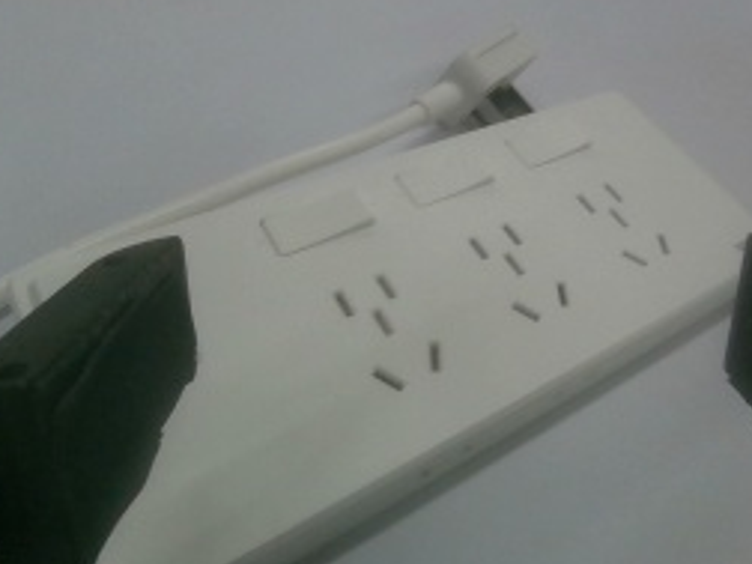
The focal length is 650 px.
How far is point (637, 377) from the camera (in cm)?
19.8
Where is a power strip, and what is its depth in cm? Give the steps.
Location: (437, 284)
Opposite edges: (303, 186), (463, 459)
Apparent size = sqrt((463 - 303)^2 + (459 - 186)^2) = 316 px
True size ≈ 8.7 cm
Depth = focal length * true size / apparent size = 650 * 8.7 / 316 = 17.9 cm
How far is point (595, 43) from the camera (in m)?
0.313
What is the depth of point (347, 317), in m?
0.165
